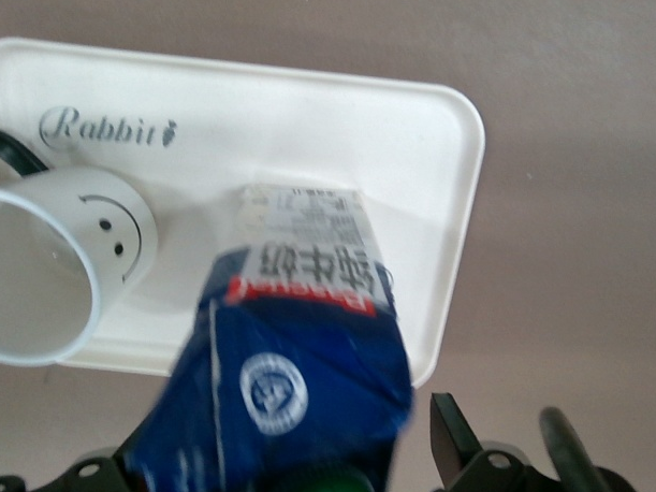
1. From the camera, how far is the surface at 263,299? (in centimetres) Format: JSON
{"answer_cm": 12.2}
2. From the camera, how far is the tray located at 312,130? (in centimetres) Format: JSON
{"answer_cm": 25.5}
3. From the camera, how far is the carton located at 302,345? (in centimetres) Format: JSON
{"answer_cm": 11.1}
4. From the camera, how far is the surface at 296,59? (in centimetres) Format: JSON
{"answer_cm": 24.5}
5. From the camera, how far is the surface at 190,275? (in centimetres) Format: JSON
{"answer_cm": 29.1}
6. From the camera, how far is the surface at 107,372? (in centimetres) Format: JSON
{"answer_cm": 32.2}
